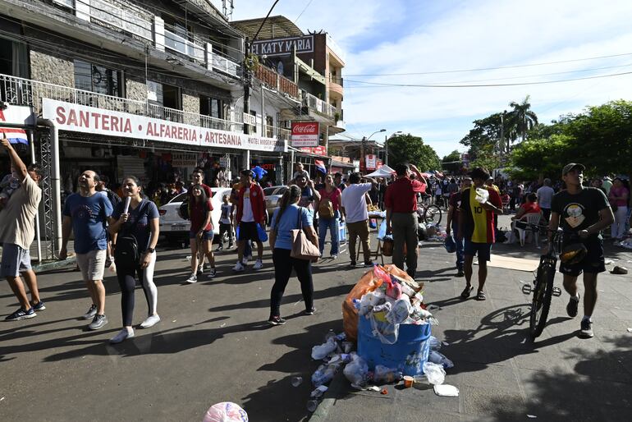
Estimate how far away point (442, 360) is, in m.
3.708
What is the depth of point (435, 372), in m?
3.441
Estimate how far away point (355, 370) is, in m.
3.389
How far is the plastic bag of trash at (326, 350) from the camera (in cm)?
403.9
